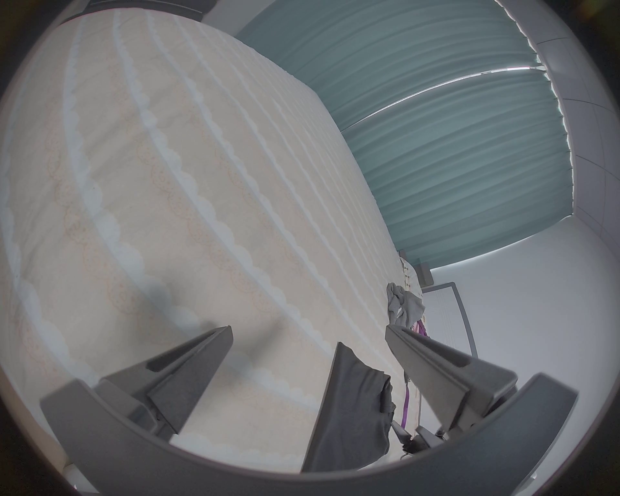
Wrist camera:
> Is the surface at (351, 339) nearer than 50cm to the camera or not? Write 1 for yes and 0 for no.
1
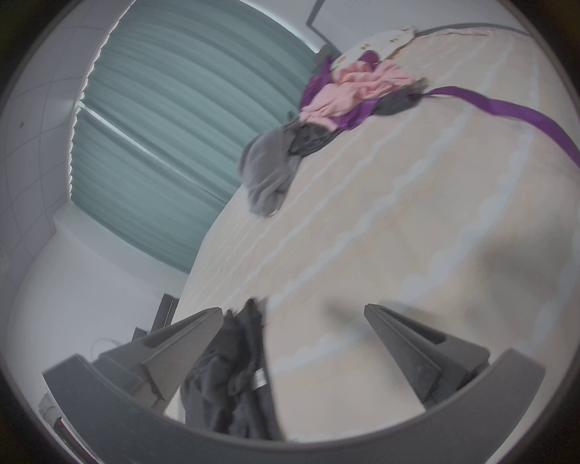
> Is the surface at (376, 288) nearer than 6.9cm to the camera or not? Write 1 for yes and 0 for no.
0
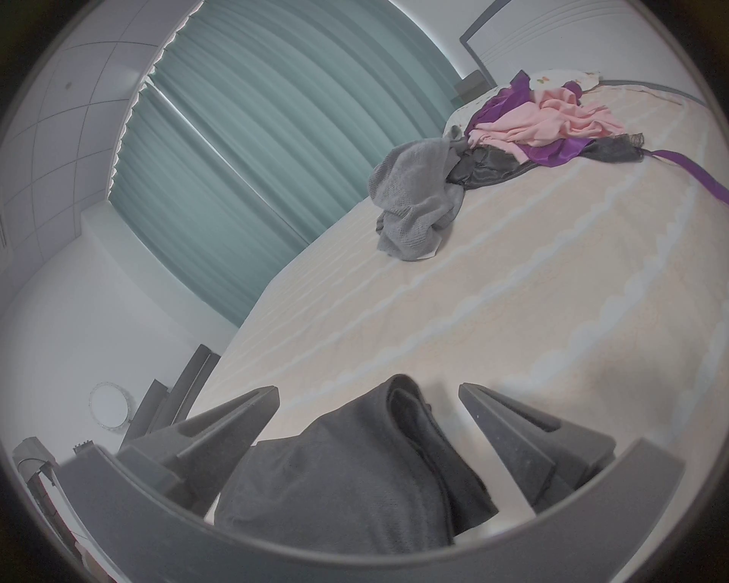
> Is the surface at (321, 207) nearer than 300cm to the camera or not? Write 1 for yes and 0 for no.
1
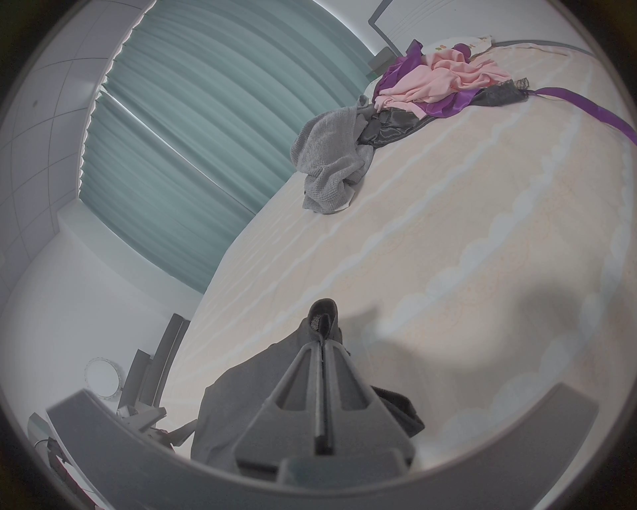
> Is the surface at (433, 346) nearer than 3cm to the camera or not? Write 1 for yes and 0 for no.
0
